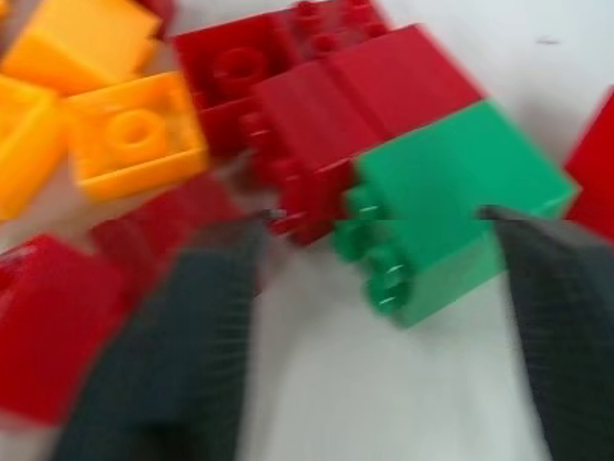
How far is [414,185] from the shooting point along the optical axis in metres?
0.125

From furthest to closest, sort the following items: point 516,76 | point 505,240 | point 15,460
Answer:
1. point 516,76
2. point 15,460
3. point 505,240

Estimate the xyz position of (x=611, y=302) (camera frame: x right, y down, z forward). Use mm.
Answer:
(34, 8, 65)

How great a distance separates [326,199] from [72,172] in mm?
70

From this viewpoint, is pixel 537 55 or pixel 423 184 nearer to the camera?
pixel 423 184

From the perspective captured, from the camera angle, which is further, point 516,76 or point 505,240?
point 516,76

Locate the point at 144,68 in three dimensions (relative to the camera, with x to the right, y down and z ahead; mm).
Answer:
(-47, -47, 176)

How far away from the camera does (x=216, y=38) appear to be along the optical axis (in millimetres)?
158

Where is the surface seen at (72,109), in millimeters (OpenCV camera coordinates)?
(-58, -30, 151)

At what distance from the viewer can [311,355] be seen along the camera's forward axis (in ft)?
0.441

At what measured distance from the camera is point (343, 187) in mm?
137

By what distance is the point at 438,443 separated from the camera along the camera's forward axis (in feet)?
0.406

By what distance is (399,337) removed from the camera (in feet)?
0.444

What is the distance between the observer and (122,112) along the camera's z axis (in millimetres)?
153

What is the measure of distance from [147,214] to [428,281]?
0.213 ft

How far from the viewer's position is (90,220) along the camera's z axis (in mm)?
153

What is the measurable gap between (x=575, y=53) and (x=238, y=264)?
14.9cm

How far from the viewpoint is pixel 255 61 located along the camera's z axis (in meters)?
0.157

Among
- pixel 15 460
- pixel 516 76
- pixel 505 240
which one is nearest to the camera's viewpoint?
pixel 505 240

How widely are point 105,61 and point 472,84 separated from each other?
95 millimetres

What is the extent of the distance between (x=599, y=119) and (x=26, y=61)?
5.65 inches

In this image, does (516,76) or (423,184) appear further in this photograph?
(516,76)

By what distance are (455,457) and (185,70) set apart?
0.111 meters
